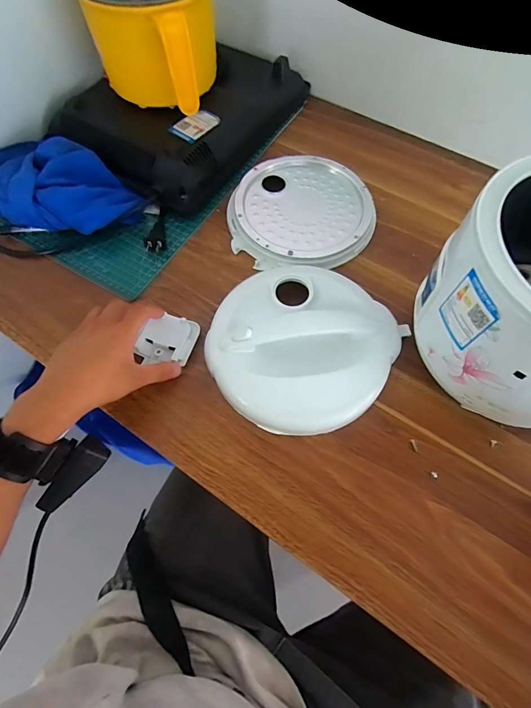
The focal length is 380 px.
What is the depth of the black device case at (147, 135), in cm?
58.8
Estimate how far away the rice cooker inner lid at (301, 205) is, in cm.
52.3
